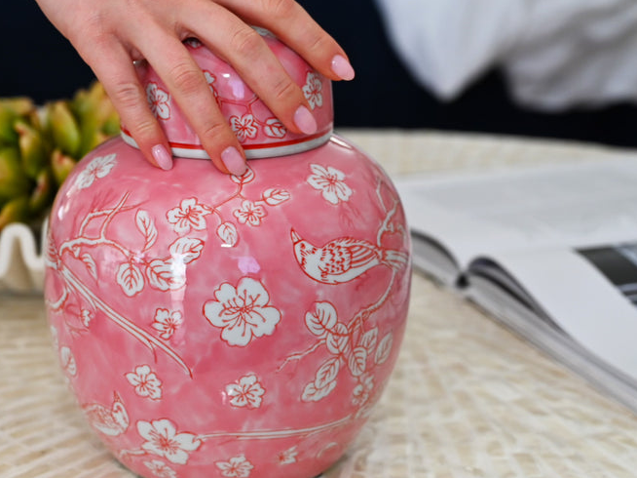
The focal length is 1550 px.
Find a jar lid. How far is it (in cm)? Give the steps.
Position in the image: (241, 104)
Endpoints: (150, 104), (333, 106)
Size in pixels = √((333 − 150)² + (106 − 104)²) = 183 px
Real size ≈ 9.6 cm
Depth = focal length × real size / size in pixels = 1550 × 9.6 / 183 = 81.3 cm
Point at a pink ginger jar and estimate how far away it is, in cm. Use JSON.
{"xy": [228, 293], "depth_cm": 77.8}
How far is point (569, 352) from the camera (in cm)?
99.7
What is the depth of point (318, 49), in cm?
80.7
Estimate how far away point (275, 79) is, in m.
0.794
